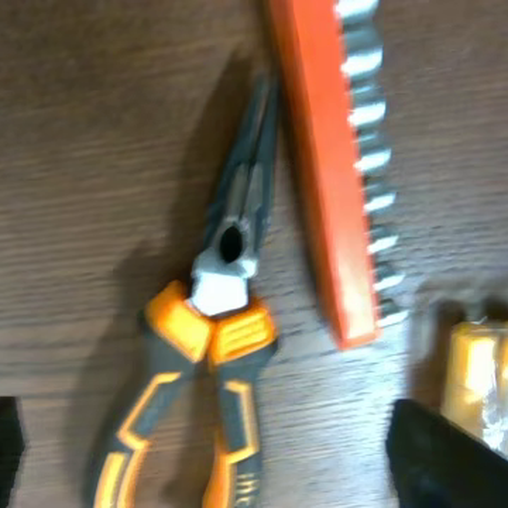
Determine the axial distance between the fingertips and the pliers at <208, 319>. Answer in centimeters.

~4.1 cm

